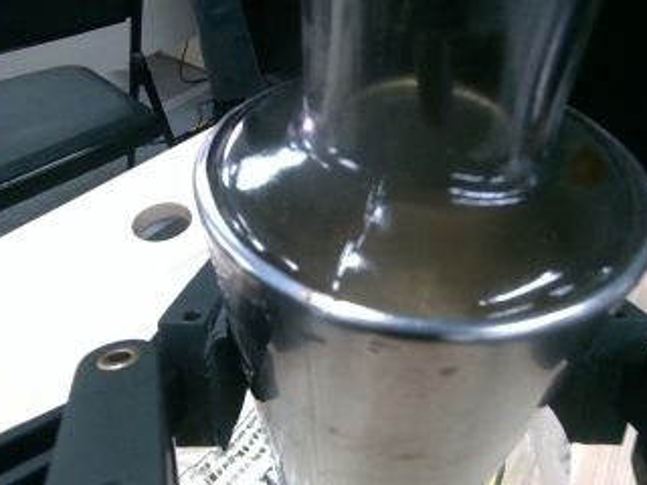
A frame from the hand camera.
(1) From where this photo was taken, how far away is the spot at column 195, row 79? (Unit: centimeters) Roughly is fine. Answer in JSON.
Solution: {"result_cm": 191}
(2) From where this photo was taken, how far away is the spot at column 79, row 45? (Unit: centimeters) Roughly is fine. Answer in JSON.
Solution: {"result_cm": 148}
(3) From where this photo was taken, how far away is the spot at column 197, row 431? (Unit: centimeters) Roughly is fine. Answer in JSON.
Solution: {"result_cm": 8}
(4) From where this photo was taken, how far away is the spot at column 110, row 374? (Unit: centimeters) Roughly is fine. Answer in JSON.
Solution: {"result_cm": 6}
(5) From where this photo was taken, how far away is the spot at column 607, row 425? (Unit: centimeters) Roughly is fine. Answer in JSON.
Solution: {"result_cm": 7}
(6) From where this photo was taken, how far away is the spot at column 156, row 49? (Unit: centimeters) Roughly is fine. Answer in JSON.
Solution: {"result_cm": 181}
